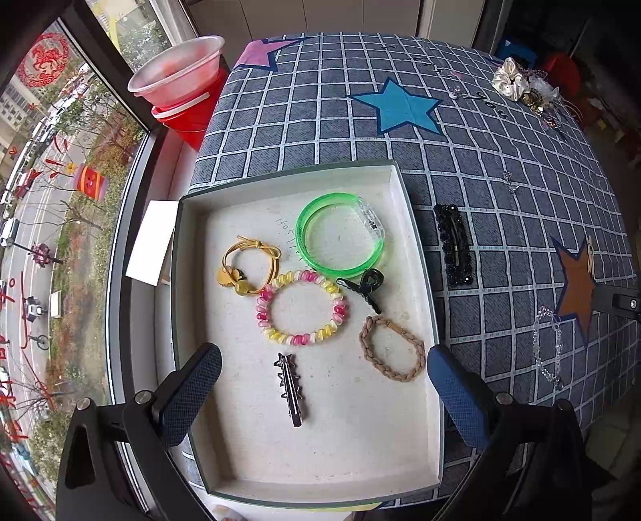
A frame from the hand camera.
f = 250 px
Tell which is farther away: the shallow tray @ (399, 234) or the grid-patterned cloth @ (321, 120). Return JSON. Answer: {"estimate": "grid-patterned cloth"}
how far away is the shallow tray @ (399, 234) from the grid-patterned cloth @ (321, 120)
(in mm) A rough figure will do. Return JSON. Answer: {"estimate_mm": 173}
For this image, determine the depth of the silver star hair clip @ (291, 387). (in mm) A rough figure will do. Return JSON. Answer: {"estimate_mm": 192}
